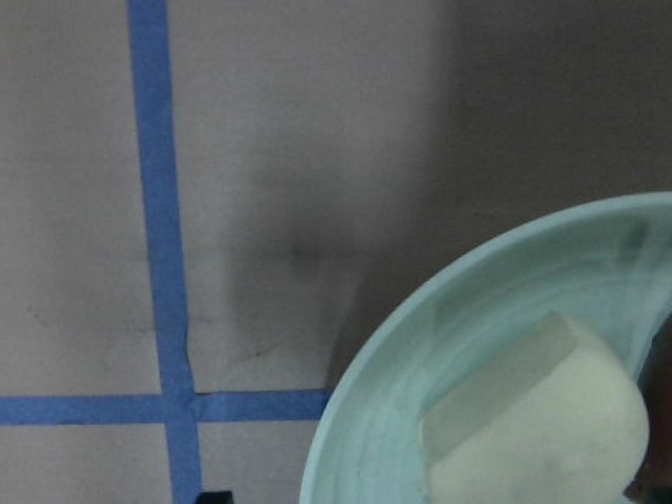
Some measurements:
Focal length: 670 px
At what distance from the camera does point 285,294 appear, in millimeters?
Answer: 200 mm
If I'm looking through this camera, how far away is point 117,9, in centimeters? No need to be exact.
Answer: 18 cm
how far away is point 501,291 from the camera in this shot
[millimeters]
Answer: 190 mm
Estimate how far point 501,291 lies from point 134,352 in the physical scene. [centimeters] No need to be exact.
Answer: 11 cm
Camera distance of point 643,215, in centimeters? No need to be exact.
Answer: 17 cm
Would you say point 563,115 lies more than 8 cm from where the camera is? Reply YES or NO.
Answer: YES
